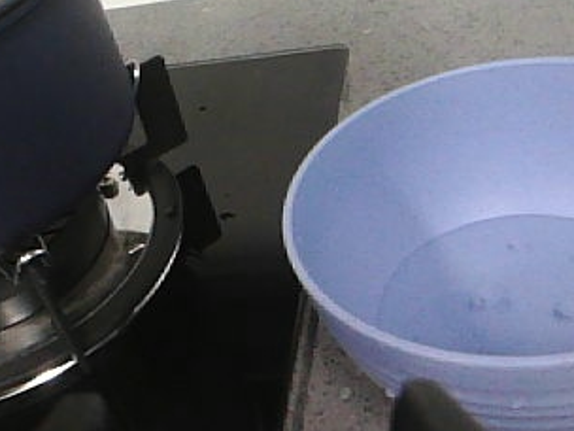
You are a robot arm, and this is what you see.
What is the distance between the camera and the point at (x=561, y=93)? (in inches) 13.7 inches
Need depth of the point at (x=412, y=258) from the camera. (in inches) 14.4 inches
Which is the closer of the two, the point at (x=435, y=61) or the point at (x=529, y=184)? the point at (x=529, y=184)
How much distance separates the camera from the point at (x=354, y=201)? (in inches) 13.6 inches
Tell me the distance between the point at (x=435, y=61) and the point at (x=529, y=184). (in inches) 5.8 inches
